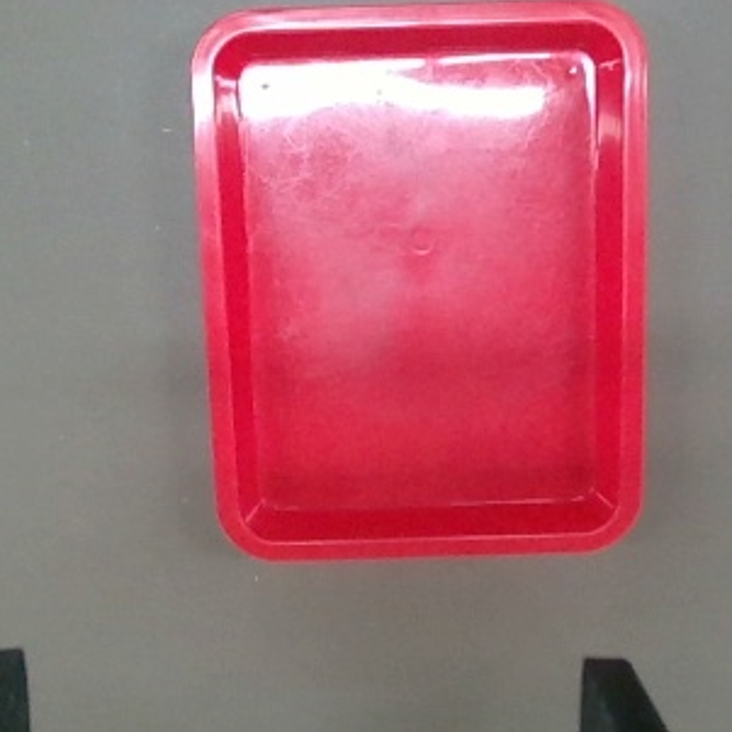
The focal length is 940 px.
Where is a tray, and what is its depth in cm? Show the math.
Position in the image: (421, 173)
Edge pixels: (417, 6), (432, 556)
Span in the image = √((432 − 417)² + (556 − 6)²) = 550 px
True span ≈ 33.0 cm
Depth = focal length × true span / span in the image = 940 × 33.0 / 550 = 56.4 cm
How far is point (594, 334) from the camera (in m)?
0.594
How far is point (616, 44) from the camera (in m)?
0.538
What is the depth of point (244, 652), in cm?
63.1
